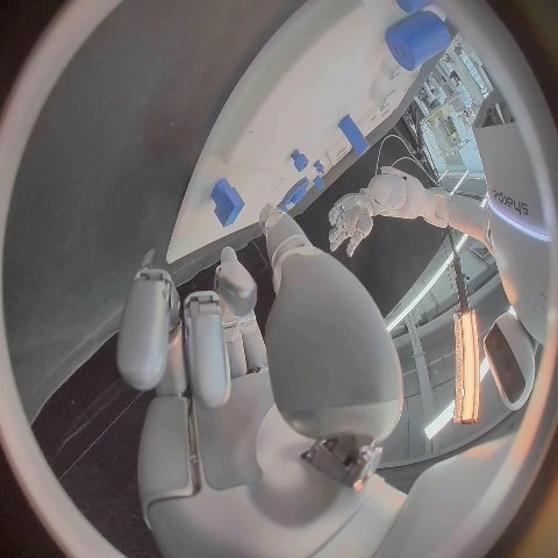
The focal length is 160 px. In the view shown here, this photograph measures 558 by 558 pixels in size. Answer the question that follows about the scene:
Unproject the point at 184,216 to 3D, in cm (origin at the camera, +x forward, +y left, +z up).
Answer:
(11.3, 7.4, 4.1)

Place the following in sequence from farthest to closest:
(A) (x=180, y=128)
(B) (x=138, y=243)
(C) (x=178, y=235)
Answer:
(C) (x=178, y=235) → (B) (x=138, y=243) → (A) (x=180, y=128)

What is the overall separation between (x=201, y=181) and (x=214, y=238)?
0.354 feet

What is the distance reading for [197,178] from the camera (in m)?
0.091

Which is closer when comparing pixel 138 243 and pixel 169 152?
pixel 169 152

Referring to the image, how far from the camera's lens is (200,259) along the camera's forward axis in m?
0.242

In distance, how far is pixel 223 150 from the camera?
77 mm

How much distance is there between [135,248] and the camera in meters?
0.094

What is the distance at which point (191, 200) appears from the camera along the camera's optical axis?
10.4 cm

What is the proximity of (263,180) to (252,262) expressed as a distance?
0.779 meters

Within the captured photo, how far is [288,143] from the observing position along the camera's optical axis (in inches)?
4.22

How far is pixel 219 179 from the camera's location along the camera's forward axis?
0.110m

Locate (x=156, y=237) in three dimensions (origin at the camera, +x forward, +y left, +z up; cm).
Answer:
(10.9, 9.9, 2.8)

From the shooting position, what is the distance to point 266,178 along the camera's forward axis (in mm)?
169

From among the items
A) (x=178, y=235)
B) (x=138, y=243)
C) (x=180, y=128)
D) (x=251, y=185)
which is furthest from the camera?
(x=251, y=185)

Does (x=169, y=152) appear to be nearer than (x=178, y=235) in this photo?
Yes

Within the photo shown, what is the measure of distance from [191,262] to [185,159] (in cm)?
16.1

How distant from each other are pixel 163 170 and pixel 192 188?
0.091 feet

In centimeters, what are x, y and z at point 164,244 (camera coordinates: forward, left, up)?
(12.7, 10.4, 2.6)

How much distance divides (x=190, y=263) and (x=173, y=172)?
0.158 metres

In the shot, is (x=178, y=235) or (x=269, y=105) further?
(x=178, y=235)

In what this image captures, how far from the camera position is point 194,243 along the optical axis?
0.166 m

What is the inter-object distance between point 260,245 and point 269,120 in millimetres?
897
